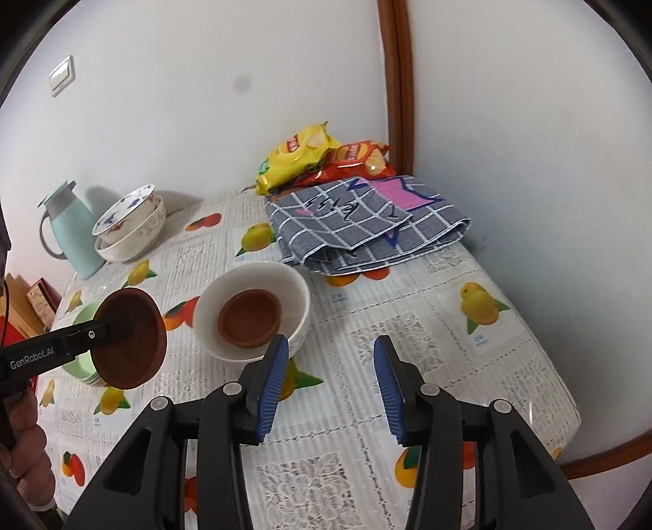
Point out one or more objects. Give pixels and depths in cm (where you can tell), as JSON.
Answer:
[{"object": "table", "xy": [469, 334], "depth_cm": 23.4}, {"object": "light switch", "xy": [62, 76]}, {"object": "white bowl", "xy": [253, 281], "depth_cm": 27.4}]

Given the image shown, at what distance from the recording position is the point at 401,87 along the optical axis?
0.459m

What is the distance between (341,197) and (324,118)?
295 millimetres

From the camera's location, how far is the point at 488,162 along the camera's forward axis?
0.349 metres

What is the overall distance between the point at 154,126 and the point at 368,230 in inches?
21.04

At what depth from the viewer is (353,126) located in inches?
21.63

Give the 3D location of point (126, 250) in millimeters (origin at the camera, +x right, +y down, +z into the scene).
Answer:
(-400, -53, 370)

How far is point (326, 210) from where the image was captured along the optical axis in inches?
14.55

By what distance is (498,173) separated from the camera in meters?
0.337

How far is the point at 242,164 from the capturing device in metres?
0.531

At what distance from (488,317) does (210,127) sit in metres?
0.626

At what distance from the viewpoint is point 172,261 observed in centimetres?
38.6

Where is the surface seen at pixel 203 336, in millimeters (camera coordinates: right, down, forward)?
(-123, 56, 217)

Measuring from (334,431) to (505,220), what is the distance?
42.2 centimetres

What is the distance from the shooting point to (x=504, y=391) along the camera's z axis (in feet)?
0.613

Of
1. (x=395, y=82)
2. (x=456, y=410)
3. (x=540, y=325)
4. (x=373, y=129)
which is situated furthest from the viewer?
(x=373, y=129)

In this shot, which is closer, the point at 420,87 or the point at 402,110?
the point at 420,87
